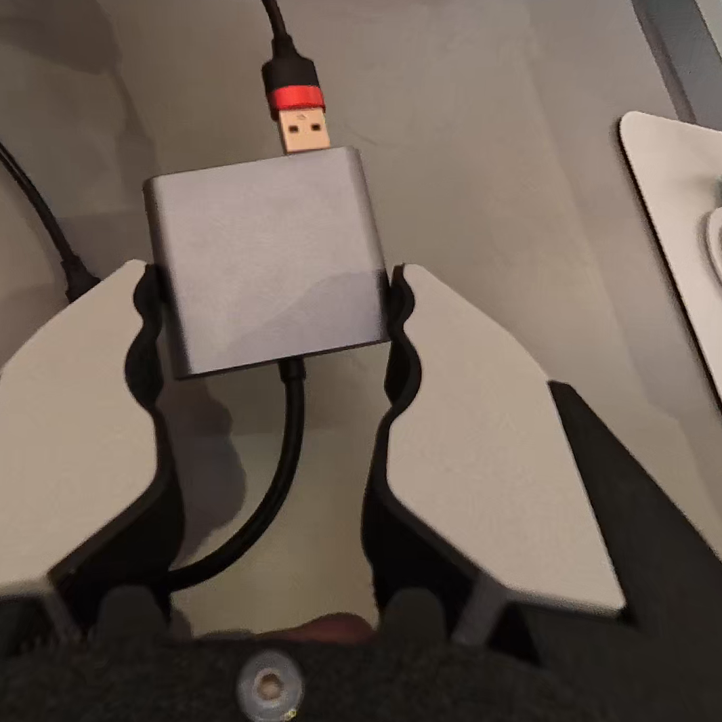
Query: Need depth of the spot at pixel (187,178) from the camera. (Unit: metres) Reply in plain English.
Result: From the viewpoint of this photo, the spot at pixel (187,178) is 0.129 metres away.
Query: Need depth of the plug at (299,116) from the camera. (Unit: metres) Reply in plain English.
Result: From the viewpoint of this photo, the plug at (299,116) is 0.137 metres away.
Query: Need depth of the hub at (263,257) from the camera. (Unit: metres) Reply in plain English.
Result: From the viewpoint of this photo, the hub at (263,257) is 0.132 metres away.
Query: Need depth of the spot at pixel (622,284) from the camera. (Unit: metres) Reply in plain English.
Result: From the viewpoint of this photo, the spot at pixel (622,284) is 0.330 metres away.
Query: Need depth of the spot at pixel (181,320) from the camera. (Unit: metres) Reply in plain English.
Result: From the viewpoint of this photo, the spot at pixel (181,320) is 0.127 metres away.
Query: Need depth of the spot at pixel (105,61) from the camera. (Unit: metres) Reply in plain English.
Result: From the viewpoint of this photo, the spot at pixel (105,61) is 0.181 metres away.
